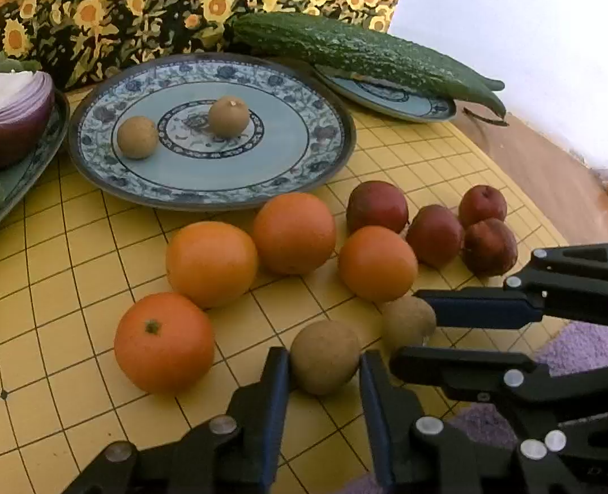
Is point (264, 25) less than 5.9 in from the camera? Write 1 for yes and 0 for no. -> 0
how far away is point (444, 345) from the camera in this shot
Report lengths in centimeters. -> About 14.8 cm from the camera.
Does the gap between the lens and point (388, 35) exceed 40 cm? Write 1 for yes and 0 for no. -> 0
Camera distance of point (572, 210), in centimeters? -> 28.4 cm or so.
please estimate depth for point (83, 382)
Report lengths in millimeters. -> Close to 104 mm.
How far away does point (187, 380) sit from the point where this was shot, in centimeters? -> That's 9.8 cm.
